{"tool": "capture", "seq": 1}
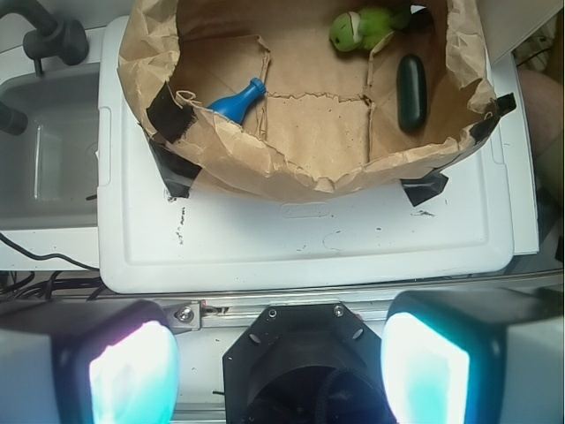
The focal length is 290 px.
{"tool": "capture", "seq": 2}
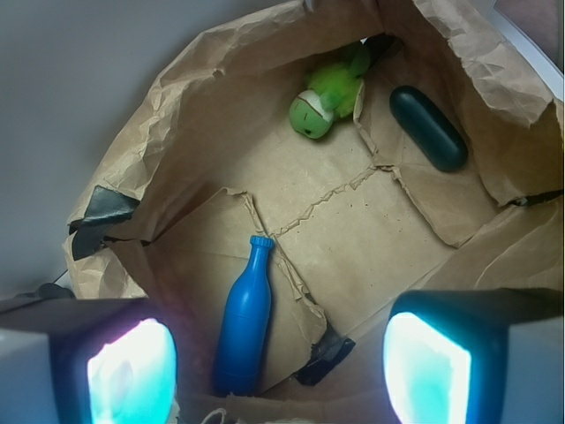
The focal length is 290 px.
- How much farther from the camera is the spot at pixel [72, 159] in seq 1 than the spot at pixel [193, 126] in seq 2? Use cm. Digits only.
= 11.5
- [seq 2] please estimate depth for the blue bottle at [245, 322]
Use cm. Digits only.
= 20.5
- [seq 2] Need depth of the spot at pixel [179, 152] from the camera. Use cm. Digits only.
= 21.4
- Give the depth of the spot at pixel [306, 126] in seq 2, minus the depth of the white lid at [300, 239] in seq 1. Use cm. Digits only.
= -6.5
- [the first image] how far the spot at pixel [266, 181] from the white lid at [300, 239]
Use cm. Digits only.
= 12.4
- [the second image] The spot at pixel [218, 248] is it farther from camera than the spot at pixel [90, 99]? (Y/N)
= Y
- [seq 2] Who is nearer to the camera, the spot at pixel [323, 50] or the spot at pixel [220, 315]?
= spot at pixel [323, 50]
